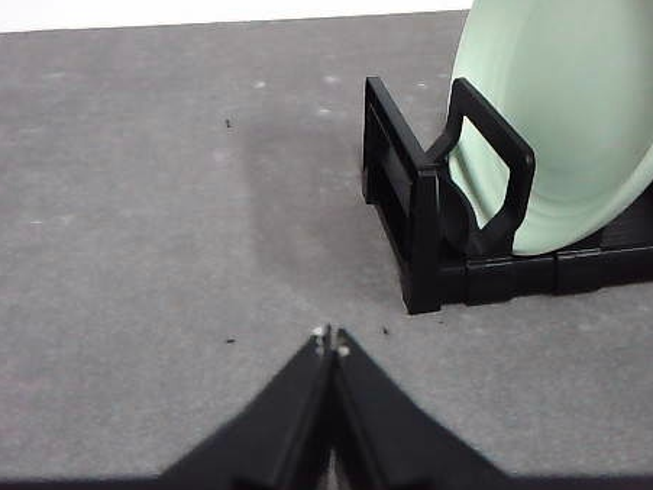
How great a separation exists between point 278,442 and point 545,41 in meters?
0.334

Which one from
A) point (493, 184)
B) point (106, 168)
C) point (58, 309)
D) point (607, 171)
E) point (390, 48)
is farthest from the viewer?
point (390, 48)

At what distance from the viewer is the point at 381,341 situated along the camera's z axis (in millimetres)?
307

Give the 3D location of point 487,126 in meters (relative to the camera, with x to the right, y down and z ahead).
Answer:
(0.083, -0.061, 0.338)

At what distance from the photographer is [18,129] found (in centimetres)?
49.4

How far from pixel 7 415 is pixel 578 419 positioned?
0.755 ft

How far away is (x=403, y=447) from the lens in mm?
86

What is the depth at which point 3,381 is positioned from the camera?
0.940ft

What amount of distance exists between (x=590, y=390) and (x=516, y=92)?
184 mm

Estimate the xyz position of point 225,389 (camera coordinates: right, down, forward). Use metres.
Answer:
(-0.043, 0.061, 0.282)

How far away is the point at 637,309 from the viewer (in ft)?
1.059

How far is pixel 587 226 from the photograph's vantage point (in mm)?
279

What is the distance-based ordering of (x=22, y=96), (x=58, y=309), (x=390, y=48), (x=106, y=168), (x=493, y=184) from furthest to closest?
(x=390, y=48), (x=22, y=96), (x=106, y=168), (x=493, y=184), (x=58, y=309)

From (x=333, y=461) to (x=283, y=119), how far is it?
0.409 meters

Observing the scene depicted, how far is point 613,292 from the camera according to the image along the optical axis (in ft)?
1.095

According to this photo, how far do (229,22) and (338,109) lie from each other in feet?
0.878

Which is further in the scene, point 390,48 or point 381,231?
point 390,48

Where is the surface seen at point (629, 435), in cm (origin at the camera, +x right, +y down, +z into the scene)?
(11.8, 7.4, 26.0)

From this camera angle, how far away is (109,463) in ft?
0.830

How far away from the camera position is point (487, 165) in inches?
15.21

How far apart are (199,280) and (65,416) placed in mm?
97

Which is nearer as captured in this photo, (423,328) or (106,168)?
(423,328)
